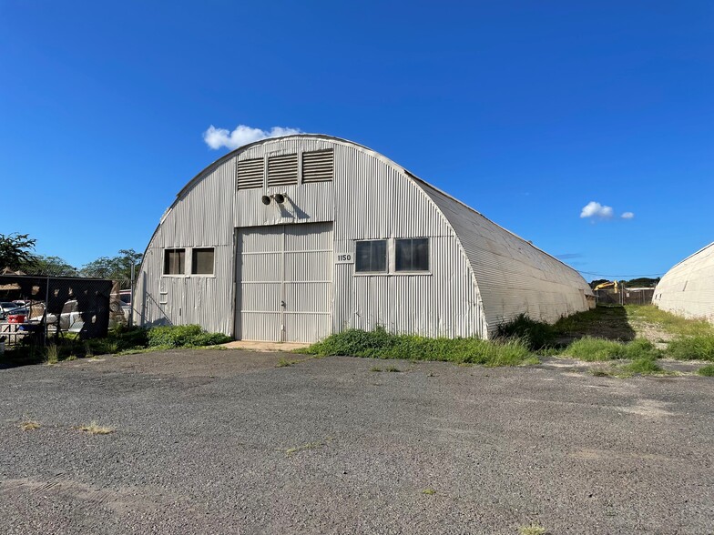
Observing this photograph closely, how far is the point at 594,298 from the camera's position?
53.1m

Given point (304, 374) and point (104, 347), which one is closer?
point (304, 374)

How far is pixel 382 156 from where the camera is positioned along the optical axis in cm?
1456

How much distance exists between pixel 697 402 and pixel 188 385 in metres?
8.61

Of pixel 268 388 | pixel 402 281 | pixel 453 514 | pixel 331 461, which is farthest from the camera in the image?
pixel 402 281

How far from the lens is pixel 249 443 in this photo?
17.2ft

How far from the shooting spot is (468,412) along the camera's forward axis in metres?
6.68

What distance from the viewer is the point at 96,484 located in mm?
4117

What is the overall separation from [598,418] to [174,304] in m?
14.9

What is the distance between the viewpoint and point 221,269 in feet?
54.7

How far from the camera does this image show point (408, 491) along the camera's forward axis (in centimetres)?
393

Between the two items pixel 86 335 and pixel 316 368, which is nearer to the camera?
pixel 316 368

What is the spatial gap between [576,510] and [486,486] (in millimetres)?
729

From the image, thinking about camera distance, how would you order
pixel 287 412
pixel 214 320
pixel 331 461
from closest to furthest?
pixel 331 461
pixel 287 412
pixel 214 320

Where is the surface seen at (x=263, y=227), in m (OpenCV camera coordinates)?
(-3.23, -1.37, 16.19)

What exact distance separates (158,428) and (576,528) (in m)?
4.80

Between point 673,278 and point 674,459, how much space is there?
38.0 m

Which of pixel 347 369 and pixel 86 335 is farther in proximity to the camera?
pixel 86 335

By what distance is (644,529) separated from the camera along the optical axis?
3.28 m

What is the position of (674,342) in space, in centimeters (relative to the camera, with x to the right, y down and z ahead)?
(870, 206, 1281)

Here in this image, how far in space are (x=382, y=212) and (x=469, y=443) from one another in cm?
984

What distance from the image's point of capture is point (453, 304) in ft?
43.4

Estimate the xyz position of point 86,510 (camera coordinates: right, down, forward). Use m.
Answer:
(-2.09, 1.89, 3.62)
